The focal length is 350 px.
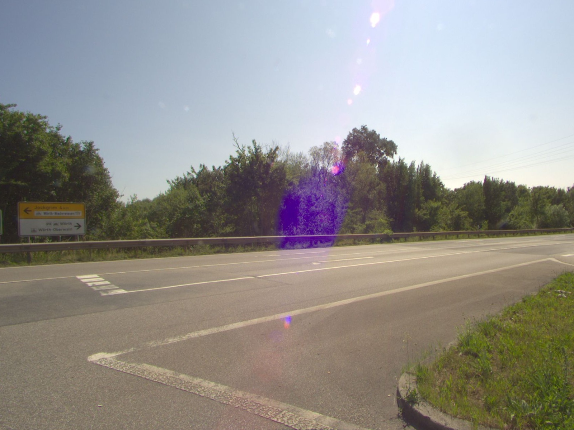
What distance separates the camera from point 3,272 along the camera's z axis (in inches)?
438

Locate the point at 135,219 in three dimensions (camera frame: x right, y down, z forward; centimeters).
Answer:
(-888, 27, 2130)

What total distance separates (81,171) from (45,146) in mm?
2575

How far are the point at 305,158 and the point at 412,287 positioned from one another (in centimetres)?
5187

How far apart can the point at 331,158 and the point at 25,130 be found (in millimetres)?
39726

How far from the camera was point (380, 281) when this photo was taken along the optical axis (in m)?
9.23

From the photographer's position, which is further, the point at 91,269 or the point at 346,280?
the point at 91,269

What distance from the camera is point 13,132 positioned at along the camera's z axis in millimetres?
17312

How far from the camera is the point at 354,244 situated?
2364 centimetres

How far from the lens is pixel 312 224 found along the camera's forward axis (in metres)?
31.8

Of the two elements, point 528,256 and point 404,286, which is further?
point 528,256

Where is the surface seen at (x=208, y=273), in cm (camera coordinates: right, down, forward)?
(-241, 172, 1098)

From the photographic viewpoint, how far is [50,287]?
858cm

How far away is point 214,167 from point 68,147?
1013 inches

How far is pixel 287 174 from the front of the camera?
80.7ft

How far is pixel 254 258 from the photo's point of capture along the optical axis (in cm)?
1544

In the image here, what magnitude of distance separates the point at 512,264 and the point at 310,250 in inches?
394

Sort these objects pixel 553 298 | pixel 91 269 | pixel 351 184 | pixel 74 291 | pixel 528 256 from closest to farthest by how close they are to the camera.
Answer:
pixel 553 298
pixel 74 291
pixel 91 269
pixel 528 256
pixel 351 184

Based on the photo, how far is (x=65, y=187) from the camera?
1966cm

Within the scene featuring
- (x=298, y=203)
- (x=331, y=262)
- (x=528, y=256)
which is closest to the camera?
(x=331, y=262)

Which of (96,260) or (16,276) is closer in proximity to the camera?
(16,276)

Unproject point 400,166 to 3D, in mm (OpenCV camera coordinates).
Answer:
(16717, -6822, 50912)

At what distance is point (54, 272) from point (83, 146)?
38.8 ft
